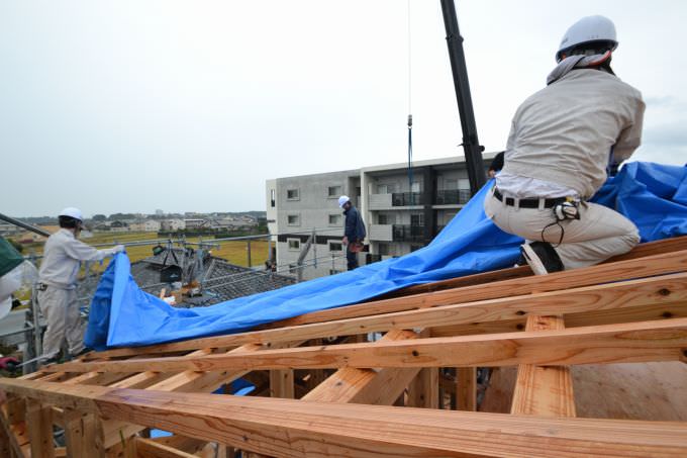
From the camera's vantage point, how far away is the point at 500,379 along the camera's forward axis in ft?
7.05

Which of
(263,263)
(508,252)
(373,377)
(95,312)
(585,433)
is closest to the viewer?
(585,433)

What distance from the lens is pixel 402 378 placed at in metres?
1.24

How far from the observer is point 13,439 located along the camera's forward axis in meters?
2.03

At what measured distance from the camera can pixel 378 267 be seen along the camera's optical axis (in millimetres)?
2779

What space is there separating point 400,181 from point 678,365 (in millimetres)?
15682

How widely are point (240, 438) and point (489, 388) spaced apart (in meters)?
1.90

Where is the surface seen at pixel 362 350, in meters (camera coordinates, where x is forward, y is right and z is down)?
(1.08, 0.06, 0.41)

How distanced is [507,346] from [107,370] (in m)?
2.28

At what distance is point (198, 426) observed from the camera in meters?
0.90

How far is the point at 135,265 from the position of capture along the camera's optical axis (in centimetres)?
1109

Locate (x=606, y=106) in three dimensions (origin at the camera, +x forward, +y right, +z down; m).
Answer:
(1.42, 1.18, -0.55)

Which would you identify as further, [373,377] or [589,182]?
[589,182]

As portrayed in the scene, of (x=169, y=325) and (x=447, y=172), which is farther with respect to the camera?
(x=447, y=172)

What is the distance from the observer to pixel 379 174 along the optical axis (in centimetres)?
1736

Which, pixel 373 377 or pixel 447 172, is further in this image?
pixel 447 172

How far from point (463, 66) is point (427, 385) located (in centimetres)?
351

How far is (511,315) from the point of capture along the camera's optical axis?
1175mm

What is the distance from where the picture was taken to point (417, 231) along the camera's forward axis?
16.3 m

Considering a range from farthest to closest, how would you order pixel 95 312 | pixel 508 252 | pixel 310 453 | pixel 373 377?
pixel 95 312 > pixel 508 252 > pixel 373 377 > pixel 310 453

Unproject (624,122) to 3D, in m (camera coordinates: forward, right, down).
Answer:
(1.48, 1.31, -0.49)

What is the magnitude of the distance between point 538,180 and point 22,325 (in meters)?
8.07

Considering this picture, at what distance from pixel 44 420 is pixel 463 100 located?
14.8 feet
